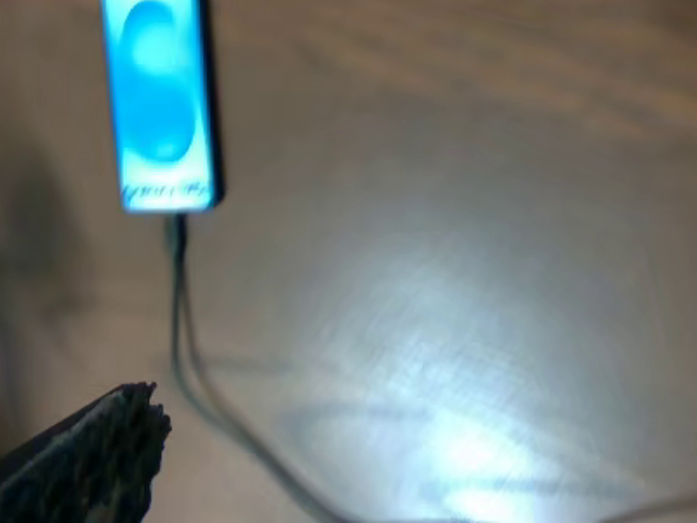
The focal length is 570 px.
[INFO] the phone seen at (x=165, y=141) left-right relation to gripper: Left
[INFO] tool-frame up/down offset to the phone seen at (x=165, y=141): 3.6 centimetres down
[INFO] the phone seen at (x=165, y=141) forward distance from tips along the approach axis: 25.9 centimetres
